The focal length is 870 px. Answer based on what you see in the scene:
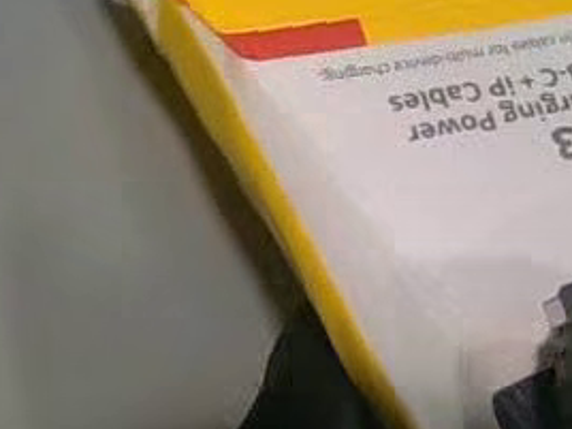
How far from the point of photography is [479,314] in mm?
101

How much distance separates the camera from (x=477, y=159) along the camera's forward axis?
0.118m

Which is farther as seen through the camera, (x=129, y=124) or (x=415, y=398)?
(x=129, y=124)

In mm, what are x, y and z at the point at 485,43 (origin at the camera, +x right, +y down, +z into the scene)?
(30, -26, 129)

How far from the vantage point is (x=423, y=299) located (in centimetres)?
10.0

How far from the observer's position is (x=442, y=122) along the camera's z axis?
0.396 ft

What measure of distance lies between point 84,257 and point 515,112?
0.063 metres

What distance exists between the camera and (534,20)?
0.435 ft

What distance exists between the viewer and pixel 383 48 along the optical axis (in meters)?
0.127

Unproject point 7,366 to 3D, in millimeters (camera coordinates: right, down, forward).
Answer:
(-30, 16, 96)

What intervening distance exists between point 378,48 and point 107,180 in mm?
43

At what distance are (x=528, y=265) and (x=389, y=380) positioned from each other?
0.037 m

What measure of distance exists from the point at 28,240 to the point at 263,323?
29mm

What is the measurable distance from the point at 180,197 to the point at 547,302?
4.9 centimetres

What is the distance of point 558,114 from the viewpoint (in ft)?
0.405

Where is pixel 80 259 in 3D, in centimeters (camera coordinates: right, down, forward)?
(-2.4, 0.6, 10.6)

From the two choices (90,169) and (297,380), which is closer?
(297,380)

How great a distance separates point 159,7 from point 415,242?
0.160 feet

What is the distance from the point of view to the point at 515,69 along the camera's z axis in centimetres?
12.7

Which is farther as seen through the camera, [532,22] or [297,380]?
[532,22]

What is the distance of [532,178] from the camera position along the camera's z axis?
0.384 ft
